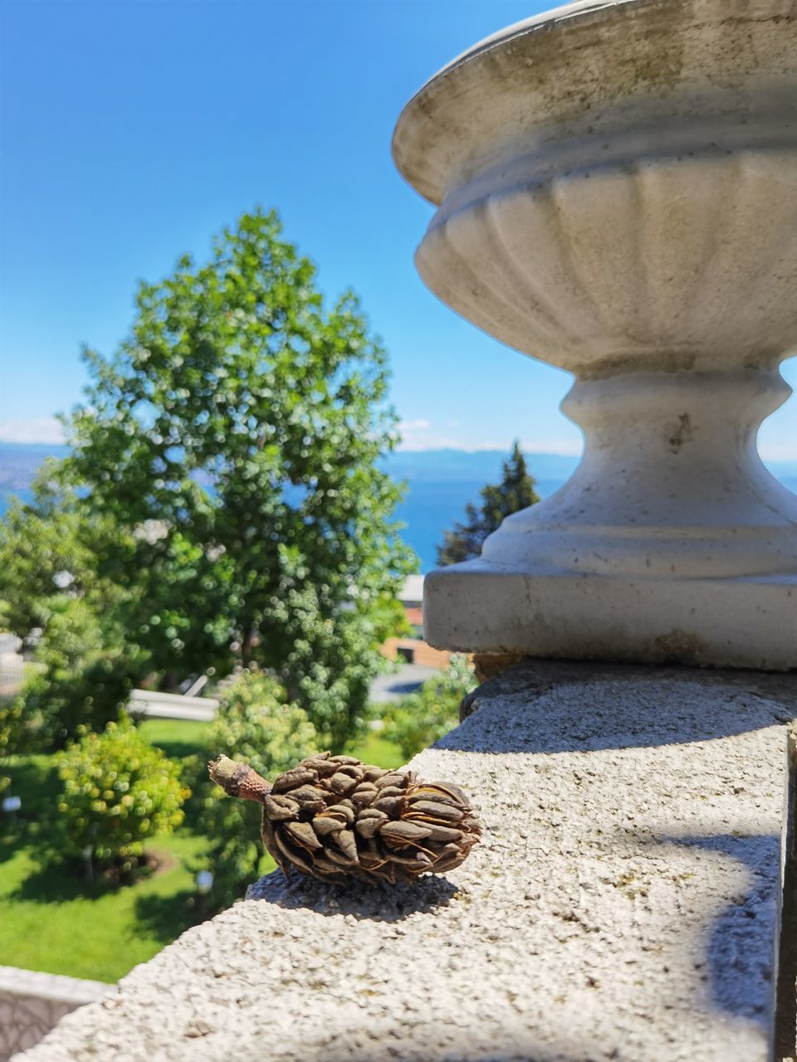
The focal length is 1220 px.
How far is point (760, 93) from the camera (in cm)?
65.9
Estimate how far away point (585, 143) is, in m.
0.674
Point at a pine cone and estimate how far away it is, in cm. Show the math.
Location: (356, 818)
Edges: (212, 777), (477, 839)
Span in the image = sqrt((477 - 212)**2 + (839 - 777)**2) = 272 px
Physical span ~ 10.5 cm
Distance from the camera = focal length * physical span / span in the image = 1220 * 10.5 / 272 = 47.1 cm
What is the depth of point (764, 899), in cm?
44.0
